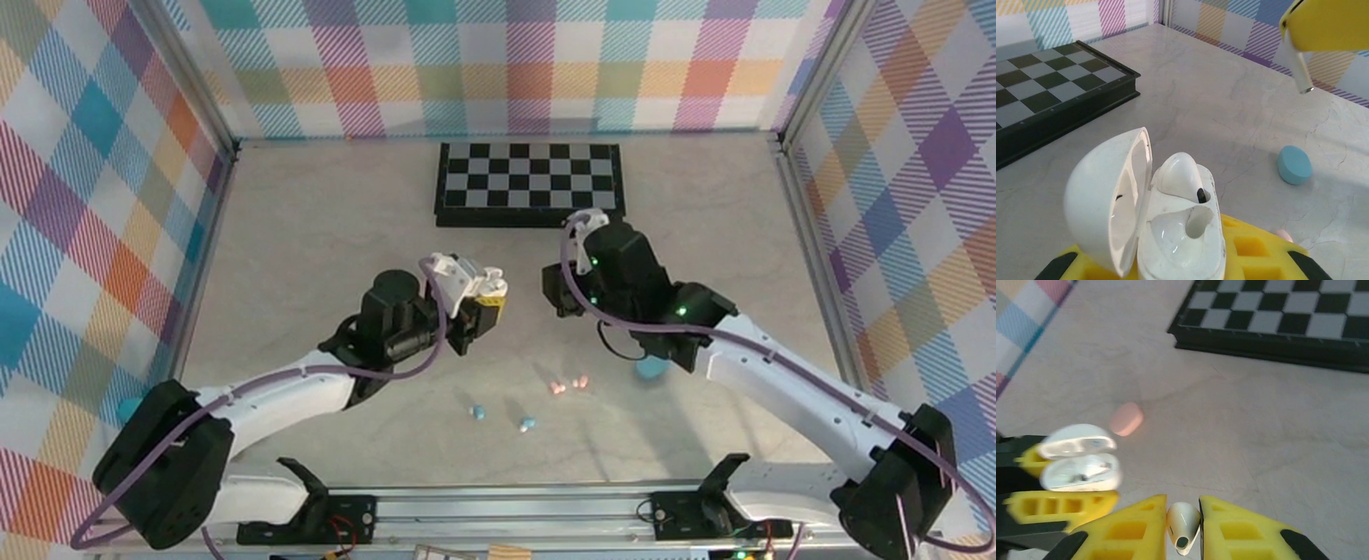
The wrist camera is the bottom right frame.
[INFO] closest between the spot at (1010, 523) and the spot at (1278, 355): the spot at (1010, 523)
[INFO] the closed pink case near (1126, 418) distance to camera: 37.0 centimetres
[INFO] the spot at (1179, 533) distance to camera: 7.7 centimetres
